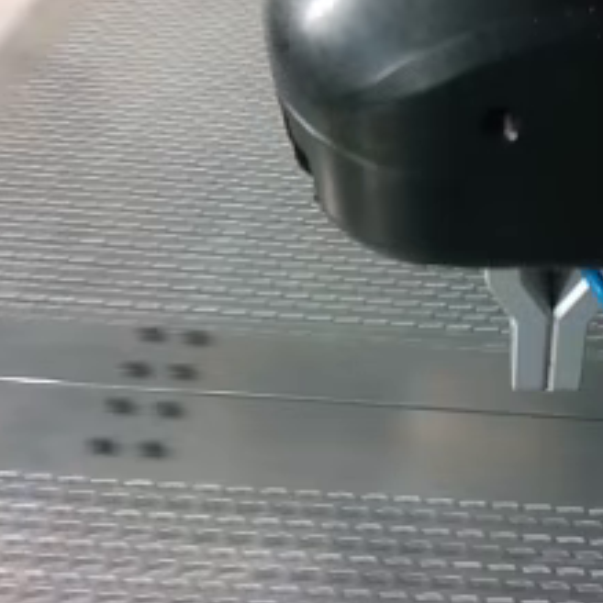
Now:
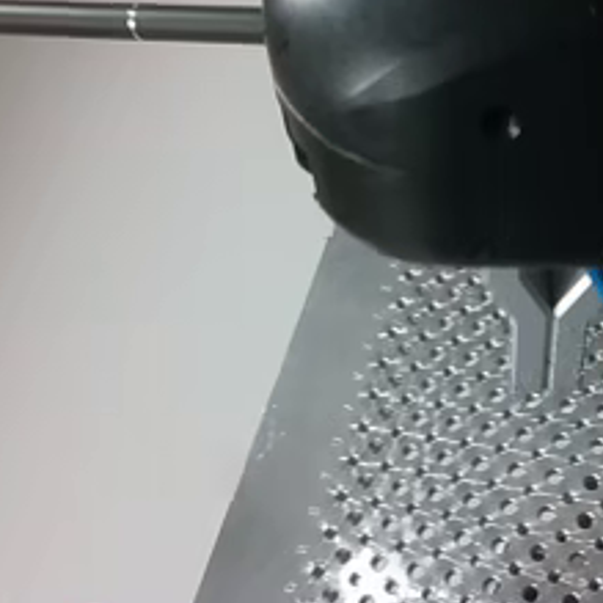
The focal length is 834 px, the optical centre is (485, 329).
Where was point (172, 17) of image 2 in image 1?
out of view
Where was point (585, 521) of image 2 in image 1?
out of view
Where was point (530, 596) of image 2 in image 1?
out of view
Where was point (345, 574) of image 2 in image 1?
out of view
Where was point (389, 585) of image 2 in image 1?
out of view
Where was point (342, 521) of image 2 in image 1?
out of view
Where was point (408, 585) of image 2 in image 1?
out of view
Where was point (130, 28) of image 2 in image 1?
out of view
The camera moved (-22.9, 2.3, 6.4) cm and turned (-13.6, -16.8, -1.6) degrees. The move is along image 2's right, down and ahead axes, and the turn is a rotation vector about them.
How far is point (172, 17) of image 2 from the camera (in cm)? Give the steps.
In image 1: out of view, so can't triangulate
Estimated depth ≈ 69.9 cm
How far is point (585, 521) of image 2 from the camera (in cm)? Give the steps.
In image 1: out of view, so can't triangulate
Estimated depth ≈ 42.5 cm
